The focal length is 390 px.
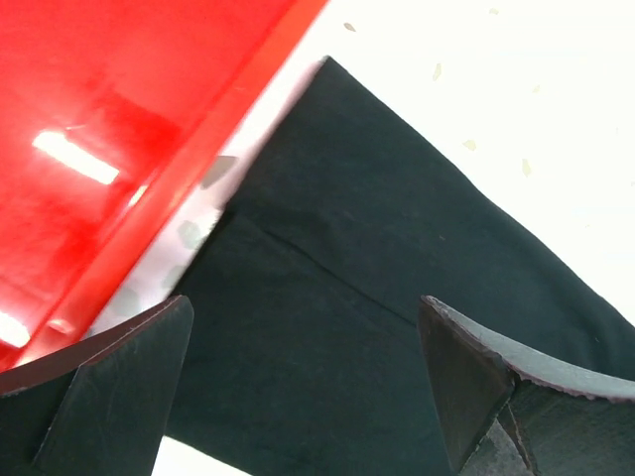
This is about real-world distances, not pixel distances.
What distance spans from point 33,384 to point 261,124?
19.6 centimetres

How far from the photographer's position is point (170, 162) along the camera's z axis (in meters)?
0.147

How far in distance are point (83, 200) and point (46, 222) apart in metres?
0.020

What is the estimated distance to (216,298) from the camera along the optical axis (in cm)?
22.5

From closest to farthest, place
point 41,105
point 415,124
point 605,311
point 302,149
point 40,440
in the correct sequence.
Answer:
1. point 40,440
2. point 41,105
3. point 302,149
4. point 415,124
5. point 605,311

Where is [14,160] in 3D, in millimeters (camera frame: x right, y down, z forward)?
(-153, -40, 189)

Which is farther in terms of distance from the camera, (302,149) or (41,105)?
(302,149)

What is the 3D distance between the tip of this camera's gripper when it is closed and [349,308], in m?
0.114

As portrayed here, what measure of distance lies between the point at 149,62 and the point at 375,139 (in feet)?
0.472

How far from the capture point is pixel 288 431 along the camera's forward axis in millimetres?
241

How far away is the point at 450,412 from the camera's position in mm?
111

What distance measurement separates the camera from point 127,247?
0.141 meters

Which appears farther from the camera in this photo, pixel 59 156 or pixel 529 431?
pixel 59 156

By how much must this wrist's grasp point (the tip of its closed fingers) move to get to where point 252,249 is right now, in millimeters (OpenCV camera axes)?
(-35, -19, 84)

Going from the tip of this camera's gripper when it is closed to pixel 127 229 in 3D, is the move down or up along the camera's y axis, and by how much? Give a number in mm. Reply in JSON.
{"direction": "up", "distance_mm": 29}

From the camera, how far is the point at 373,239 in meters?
0.263

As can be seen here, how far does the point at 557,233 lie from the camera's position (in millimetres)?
337

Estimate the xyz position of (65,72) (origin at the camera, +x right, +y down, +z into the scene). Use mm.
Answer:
(-133, -87, 197)

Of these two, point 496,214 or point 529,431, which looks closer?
point 529,431

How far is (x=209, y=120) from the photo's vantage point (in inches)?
6.01

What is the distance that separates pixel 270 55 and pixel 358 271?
0.145 meters

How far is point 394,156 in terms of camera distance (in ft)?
0.879

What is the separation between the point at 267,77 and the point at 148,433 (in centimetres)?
13.7

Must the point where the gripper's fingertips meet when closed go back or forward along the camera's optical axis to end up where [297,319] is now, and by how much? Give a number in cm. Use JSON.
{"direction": "forward", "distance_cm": 9.5}

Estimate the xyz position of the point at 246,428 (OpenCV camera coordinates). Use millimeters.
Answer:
(-47, 113, 232)

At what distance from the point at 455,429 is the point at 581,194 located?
1.075ft

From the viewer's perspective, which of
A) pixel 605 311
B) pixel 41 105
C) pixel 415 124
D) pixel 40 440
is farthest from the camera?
pixel 605 311
